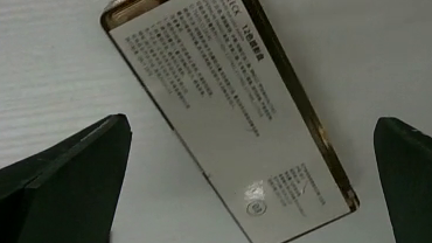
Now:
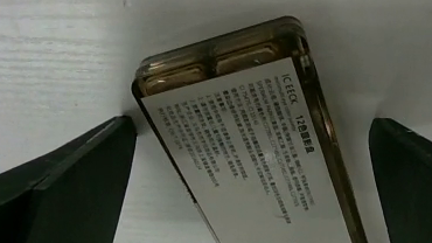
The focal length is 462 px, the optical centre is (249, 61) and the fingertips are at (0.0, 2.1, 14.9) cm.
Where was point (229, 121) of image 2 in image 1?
[187, 40]
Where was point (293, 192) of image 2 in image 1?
[255, 102]
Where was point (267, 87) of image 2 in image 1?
[212, 2]
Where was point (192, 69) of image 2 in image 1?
out of view
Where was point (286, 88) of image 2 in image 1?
[228, 1]
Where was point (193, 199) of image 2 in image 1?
[170, 126]
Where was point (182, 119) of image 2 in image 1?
[147, 45]
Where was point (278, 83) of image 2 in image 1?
out of view
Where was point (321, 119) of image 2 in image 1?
[264, 26]
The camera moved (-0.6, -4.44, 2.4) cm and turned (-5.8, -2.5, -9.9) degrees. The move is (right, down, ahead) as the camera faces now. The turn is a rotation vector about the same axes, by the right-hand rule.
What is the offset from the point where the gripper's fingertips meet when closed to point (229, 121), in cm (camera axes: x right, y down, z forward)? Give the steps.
Match in image 1: (187, 40)
Lens distortion: small
Without the rotation = (187, 40) rotated by (5.8, 2.5, 9.9) degrees = (215, -16)
Disparity in y = -16 - 121 = -137 px
Pixels from centre = -16 - 61 = -77 px
Depth = (focal length * move down - pixels from centre * move ahead) / disparity = (462 * (-4.44) - (-77) * 2.4) / (-137) = (-2051.28 - (-184.8)) / (-137) = -1866.48 / (-137) = 13.6 cm
Right of the camera = (x - centre x) * depth / focal length = (229 - 249) * 13.6 / 462 = -0.6 cm
Down from the camera = (y - centre y) * depth / focal length = (121 - 61) * 13.6 / 462 = 1.8 cm
Offset = (right, down, depth) - fingertips = (-0.6, 1.8, 13.6) - (0.0, 2.1, 14.9) = (-0.6, -0.3, -1.3) cm
Between the fingers? maybe
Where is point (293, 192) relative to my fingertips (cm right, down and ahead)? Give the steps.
Match in image 1: (255, 102)
Lens distortion: small
Without the rotation = (255, 102) rotated by (5.8, 2.5, 9.9) degrees = (272, 58)
Disparity in y = 58 - 192 = -134 px
Pixels from centre = 58 - 61 = -3 px
Depth = (focal length * move down - pixels from centre * move ahead) / disparity = (462 * (-4.44) - (-3) * 2.4) / (-134) = (-2051.28 - (-7.2)) / (-134) = -2044.08 / (-134) = 15.3 cm
Right of the camera = (x - centre x) * depth / focal length = (293 - 249) * 15.3 / 462 = 1.5 cm
Down from the camera = (y - centre y) * depth / focal length = (192 - 61) * 15.3 / 462 = 4.3 cm
Offset = (right, down, depth) - fingertips = (1.5, 4.3, 15.3) - (0.0, 2.1, 14.9) = (1.5, 2.2, 0.4) cm
Between the fingers? maybe
